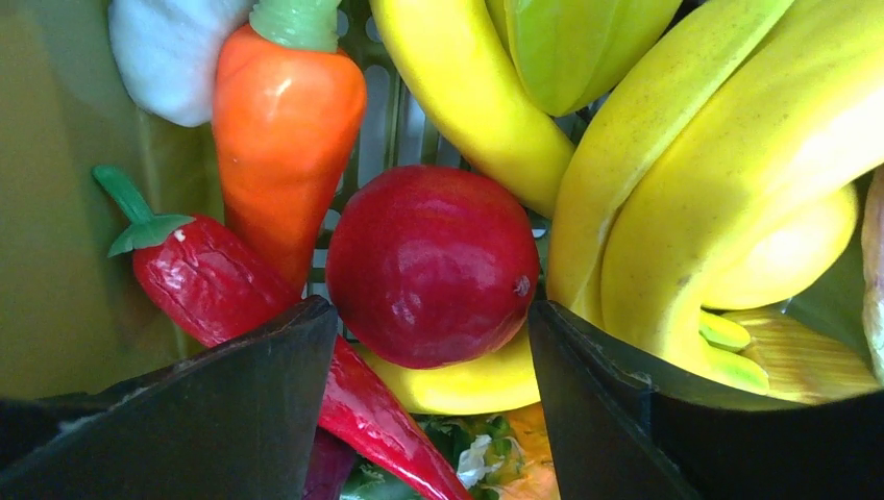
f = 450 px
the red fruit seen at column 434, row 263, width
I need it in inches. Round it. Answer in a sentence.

A gripper closing on the red fruit seen at column 434, row 263 needs an opening of about 3 inches.

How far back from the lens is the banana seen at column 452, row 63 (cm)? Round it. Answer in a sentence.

The camera sees the banana seen at column 452, row 63 at a depth of 13 centimeters.

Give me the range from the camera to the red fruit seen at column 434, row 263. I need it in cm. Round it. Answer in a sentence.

Looking through the camera, the red fruit seen at column 434, row 263 is about 13 centimeters away.

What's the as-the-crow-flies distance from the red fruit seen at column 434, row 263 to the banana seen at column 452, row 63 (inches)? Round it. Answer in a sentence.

The distance separating the red fruit seen at column 434, row 263 and the banana seen at column 452, row 63 is roughly 2 inches.

